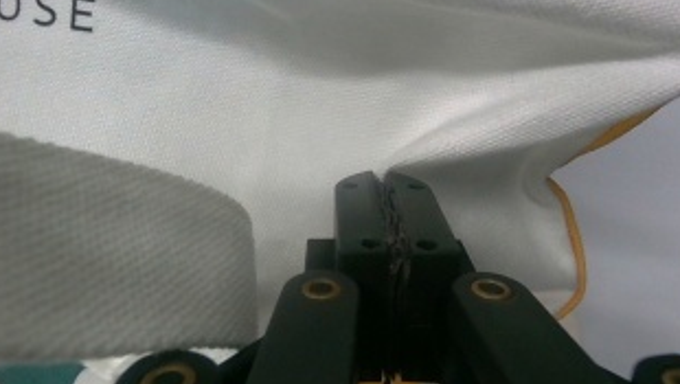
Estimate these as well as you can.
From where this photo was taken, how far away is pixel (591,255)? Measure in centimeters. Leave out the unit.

25.3

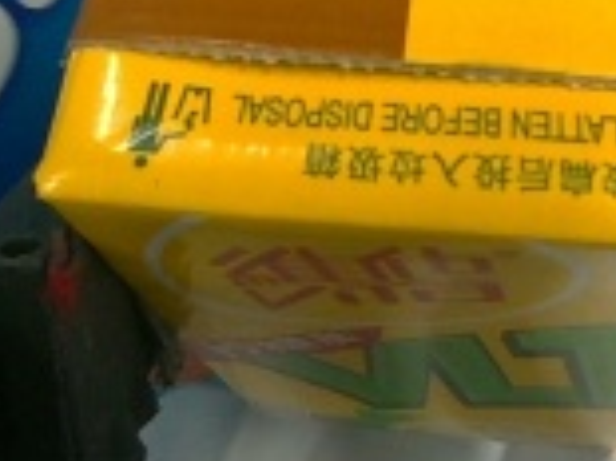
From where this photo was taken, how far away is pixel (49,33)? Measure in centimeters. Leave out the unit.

10.4

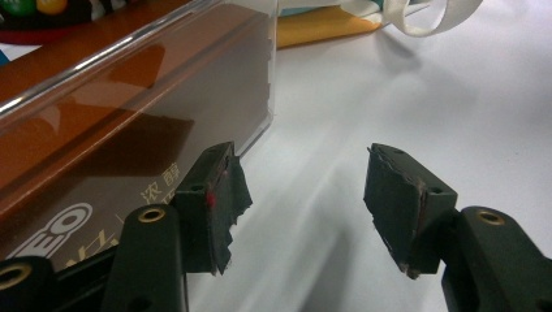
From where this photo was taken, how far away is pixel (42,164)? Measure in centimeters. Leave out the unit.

6.1

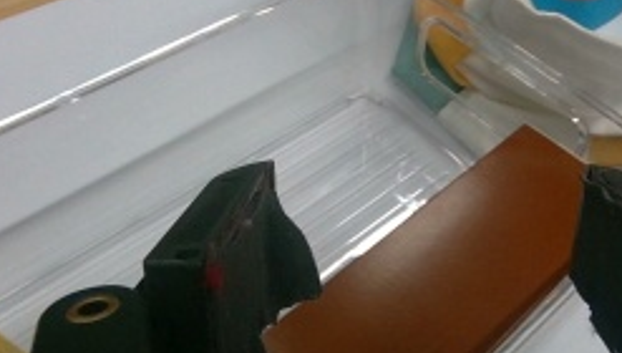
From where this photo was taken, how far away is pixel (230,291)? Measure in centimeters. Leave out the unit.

7.8

